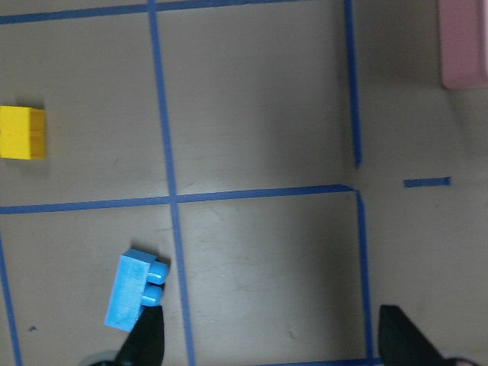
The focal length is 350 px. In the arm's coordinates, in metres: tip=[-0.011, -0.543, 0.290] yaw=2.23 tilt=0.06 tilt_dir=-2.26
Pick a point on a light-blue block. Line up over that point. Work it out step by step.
Light-blue block: at (139, 270)
Going straight down, the gripper lands at: (260, 214)
Error right in the picture ~ -0.151 m
Error up in the picture ~ -0.060 m
Picture right, in the arm's axes = (cos(yaw), sin(yaw)) = (cos(2.23), sin(2.23)) = (-0.612, 0.790)
Picture up, in the arm's axes = (-sin(yaw), cos(yaw)) = (-0.790, -0.612)
Move = error right * picture right + error up * picture up = -0.151 * (-0.612, 0.790) + (-0.060) * (-0.790, -0.612) = (0.140, -0.083) m
Target = tip + move = (-0.011, -0.543) + (0.140, -0.083) = (0.129, -0.626) m
Distance to move = sqrt(0.140**2 + (-0.083)**2) = 0.163 m
Lined up before moving (within 0.02 m)? 0.163 >= 0.02, so no
